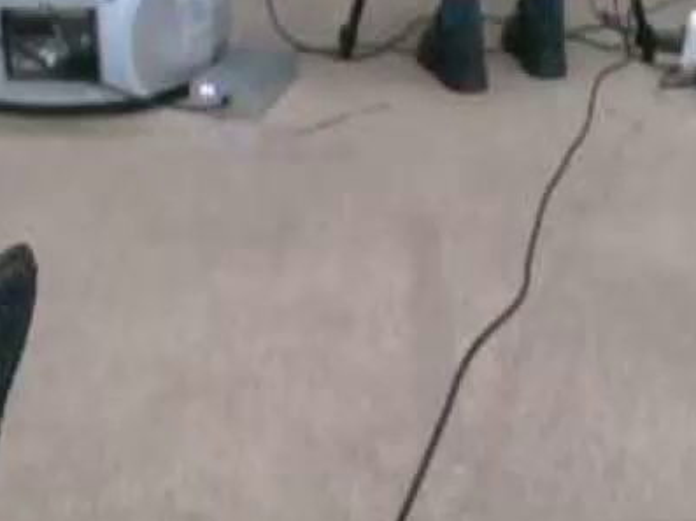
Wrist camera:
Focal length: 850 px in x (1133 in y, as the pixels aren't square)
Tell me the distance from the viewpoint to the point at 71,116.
150.6 cm

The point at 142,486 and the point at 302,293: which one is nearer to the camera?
the point at 142,486

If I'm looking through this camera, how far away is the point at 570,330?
102.1 cm

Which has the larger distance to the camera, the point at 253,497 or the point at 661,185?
the point at 661,185

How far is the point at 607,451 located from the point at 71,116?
104.9 cm

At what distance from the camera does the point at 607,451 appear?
85.8 cm

